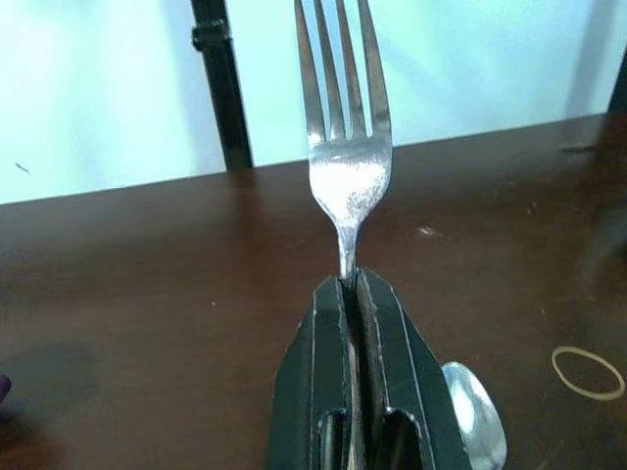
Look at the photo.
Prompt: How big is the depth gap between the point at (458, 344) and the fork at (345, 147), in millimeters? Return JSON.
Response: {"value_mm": 169}

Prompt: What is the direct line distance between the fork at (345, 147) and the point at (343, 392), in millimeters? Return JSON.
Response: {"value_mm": 77}

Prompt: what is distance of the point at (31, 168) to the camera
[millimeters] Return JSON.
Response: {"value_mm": 807}

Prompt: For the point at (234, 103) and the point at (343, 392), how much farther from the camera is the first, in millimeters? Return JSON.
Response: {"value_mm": 584}

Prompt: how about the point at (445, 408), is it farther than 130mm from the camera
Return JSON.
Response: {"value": false}

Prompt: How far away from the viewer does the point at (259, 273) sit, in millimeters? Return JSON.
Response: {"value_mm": 384}

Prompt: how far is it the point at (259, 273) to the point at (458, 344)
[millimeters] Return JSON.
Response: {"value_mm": 189}

